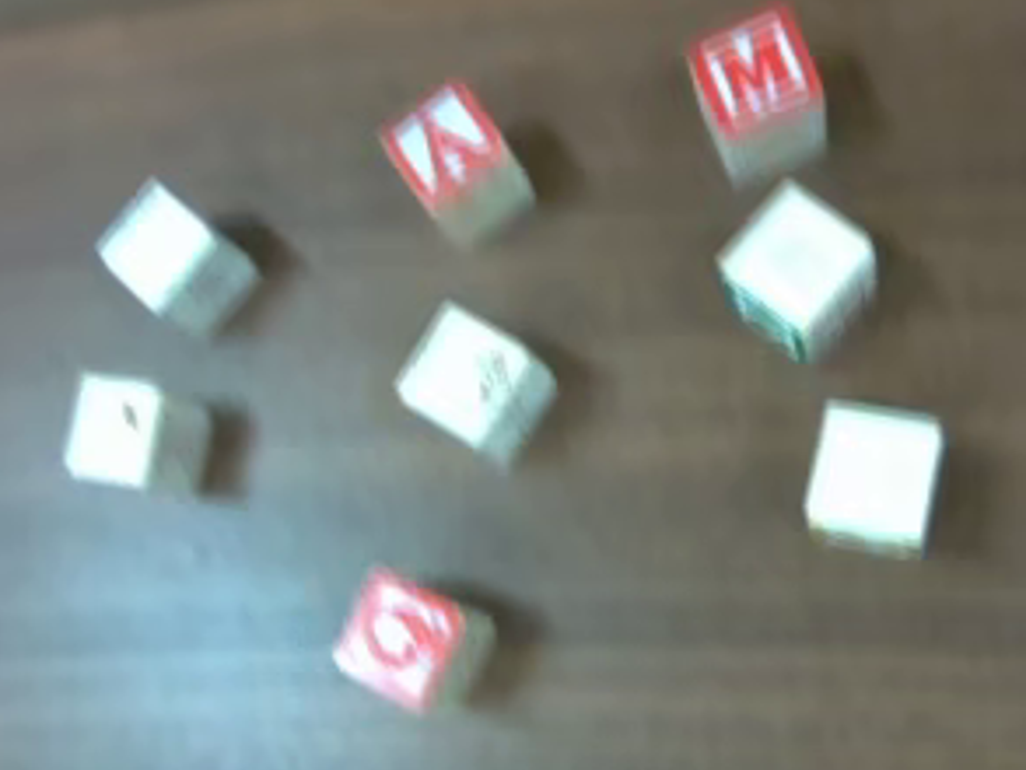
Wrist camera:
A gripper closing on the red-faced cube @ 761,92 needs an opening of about 3 cm.
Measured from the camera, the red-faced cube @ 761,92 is 31 cm away.
